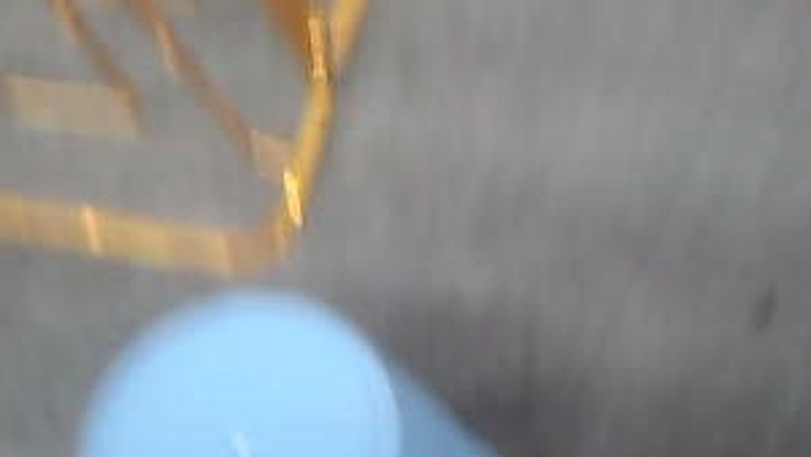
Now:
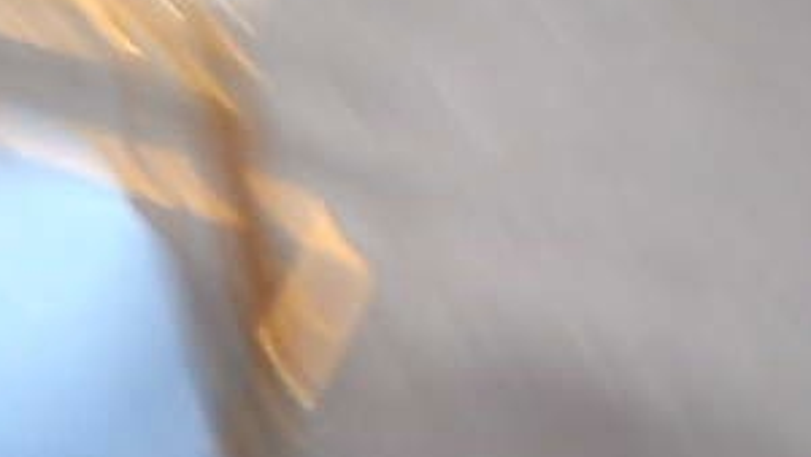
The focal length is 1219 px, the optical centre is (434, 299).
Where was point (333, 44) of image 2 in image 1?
out of view
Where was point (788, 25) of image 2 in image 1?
out of view
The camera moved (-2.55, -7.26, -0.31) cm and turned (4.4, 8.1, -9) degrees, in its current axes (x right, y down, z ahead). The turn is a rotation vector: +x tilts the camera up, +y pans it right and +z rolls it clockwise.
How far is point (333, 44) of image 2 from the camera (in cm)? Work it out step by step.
In image 1: out of view, so can't triangulate
Depth by eye ≈ 44.2 cm
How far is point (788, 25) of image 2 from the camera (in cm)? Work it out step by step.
In image 1: out of view, so can't triangulate
Depth by eye ≈ 45.5 cm
